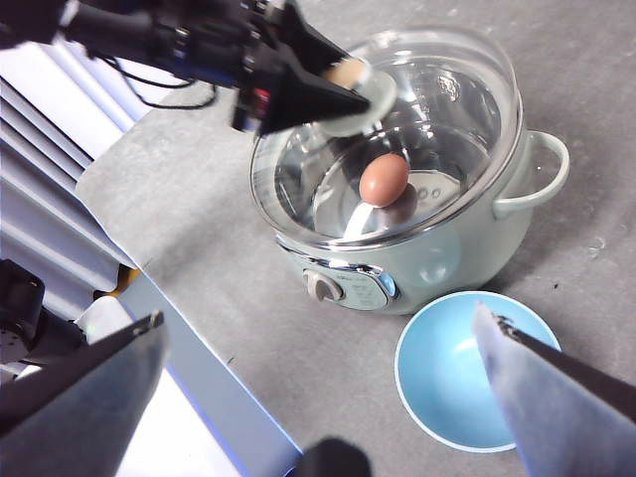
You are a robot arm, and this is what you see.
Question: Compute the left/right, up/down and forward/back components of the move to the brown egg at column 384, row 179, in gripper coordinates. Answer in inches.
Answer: right 2.2 inches, then down 1.2 inches, then forward 11.9 inches

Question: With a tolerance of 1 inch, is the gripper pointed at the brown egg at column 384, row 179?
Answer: no

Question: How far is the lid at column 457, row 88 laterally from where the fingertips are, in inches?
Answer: right 4.8 inches

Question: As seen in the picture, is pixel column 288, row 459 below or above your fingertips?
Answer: below

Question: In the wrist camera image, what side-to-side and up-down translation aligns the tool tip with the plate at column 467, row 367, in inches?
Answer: right 4.7 inches, then down 6.6 inches

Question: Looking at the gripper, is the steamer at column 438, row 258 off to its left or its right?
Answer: right

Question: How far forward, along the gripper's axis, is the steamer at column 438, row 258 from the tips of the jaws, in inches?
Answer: 8.0 inches

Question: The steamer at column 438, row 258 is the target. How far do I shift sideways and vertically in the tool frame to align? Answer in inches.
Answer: right 3.5 inches, then down 2.7 inches

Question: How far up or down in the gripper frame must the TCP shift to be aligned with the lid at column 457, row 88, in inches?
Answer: up 2.0 inches

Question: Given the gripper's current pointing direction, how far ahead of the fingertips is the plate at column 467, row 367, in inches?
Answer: 7.8 inches

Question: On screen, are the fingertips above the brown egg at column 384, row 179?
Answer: no

